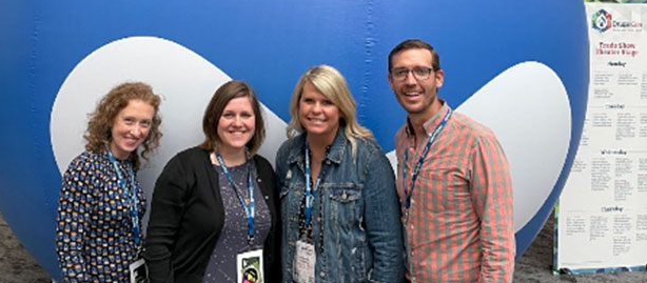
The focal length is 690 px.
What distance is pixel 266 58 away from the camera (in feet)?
5.32

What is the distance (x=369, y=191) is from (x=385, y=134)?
0.28 m

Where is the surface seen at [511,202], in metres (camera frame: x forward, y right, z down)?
(1.35, 0.36, 0.12)

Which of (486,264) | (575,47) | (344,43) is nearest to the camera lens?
(486,264)

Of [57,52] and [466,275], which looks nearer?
[466,275]

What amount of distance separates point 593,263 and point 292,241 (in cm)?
218

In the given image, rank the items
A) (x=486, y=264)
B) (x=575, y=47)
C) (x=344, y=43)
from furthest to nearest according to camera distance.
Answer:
(x=575, y=47) > (x=344, y=43) > (x=486, y=264)

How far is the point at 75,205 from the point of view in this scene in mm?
1495

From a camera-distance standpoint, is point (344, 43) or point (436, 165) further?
point (344, 43)

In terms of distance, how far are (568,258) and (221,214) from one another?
222 centimetres

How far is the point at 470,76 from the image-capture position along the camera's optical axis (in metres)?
1.74

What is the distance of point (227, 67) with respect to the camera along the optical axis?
1622mm

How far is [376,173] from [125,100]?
0.58 m

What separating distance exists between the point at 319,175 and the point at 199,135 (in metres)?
0.37

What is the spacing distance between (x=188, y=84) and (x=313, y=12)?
1.13ft

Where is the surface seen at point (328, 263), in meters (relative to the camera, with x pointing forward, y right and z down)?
(1.45, 0.01, 0.26)

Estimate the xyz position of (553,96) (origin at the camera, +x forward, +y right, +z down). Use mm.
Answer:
(1922, 634, -125)

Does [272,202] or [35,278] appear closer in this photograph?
[272,202]

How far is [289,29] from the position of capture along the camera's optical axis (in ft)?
5.31

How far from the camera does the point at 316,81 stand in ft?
4.60

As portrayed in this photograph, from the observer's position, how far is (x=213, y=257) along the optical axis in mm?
1503

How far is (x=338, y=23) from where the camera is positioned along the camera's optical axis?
163cm

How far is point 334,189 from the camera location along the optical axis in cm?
143
